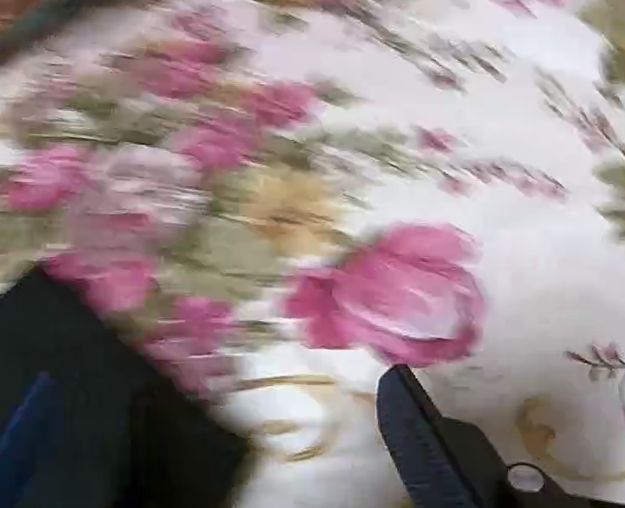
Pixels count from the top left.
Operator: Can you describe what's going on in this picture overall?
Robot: A slightly blurry view looks down on a pale fabric printed with pink flowers, green leaves and gold swirls. A dark gripper finger pokes in from the bottom right, and a large black shape with a streak of blue fills the bottom left corner.
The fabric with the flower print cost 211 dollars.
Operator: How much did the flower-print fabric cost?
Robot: 211 dollars
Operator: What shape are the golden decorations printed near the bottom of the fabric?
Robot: Curling scrolls
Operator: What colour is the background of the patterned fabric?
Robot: White
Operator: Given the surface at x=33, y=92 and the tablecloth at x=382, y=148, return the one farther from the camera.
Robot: surface at x=33, y=92
